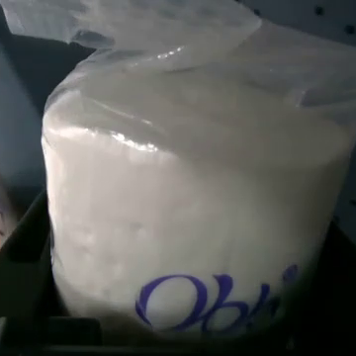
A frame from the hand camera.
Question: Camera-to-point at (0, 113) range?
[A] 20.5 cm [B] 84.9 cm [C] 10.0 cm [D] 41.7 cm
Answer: D

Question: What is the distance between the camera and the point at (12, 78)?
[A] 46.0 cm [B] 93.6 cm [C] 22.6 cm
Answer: A

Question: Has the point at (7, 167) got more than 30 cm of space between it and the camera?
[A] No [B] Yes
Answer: B

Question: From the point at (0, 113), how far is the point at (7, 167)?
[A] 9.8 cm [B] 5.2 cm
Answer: A

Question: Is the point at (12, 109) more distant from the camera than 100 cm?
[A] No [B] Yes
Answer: A

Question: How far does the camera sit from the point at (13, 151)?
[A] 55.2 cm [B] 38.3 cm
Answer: B

